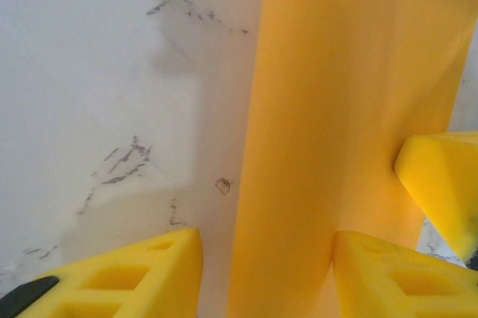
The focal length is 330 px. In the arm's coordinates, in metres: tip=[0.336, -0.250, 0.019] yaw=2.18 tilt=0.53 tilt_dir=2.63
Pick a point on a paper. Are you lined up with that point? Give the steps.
Paper: at (350, 96)
Going straight down, the gripper lands at: (264, 241)
Offset right in the picture: about 0.028 m
Offset up in the picture: about 0.042 m
Picture right, in the arm's axes = (cos(yaw), sin(yaw)) = (cos(2.18), sin(2.18)) = (-0.572, 0.820)
Picture up, in the arm's axes = (-sin(yaw), cos(yaw)) = (-0.820, -0.572)
Move = offset right * picture right + offset up * picture up = 0.028 * (-0.572, 0.820) + 0.042 * (-0.820, -0.572) = (-0.050, -0.001) m
Target = tip + move = (0.336, -0.250) + (-0.050, -0.001) = (0.286, -0.251) m
Distance to move = sqrt((-0.050)^2 + (-0.001)^2) = 0.050 m
Lined up (within 0.02 m)? 0.050 >= 0.02, so no
